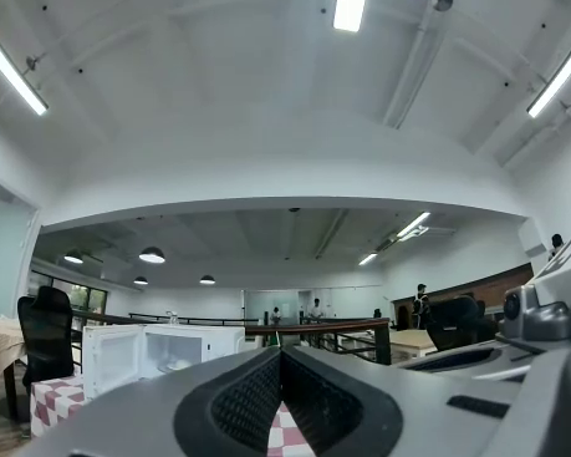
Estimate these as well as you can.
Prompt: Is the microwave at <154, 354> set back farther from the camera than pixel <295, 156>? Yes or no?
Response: No

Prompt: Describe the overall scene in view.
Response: A large indoor room with a high white ceiling, strip lights and hanging dome lamps is seen through a wide-angle camera. A white microwave sits on a checkered cloth to the left near a black office chair, and the dark-padded gripper fills the bottom centre. A few people are in the background beyond a railing.

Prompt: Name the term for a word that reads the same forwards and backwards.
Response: A palindrome

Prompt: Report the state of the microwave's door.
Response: The microwave's door is open.

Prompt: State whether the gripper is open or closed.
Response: It looks closed

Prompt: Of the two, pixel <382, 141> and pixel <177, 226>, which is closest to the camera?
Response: pixel <382, 141>

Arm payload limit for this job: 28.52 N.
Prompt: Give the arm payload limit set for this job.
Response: The arm payload limit is 28.52 N.

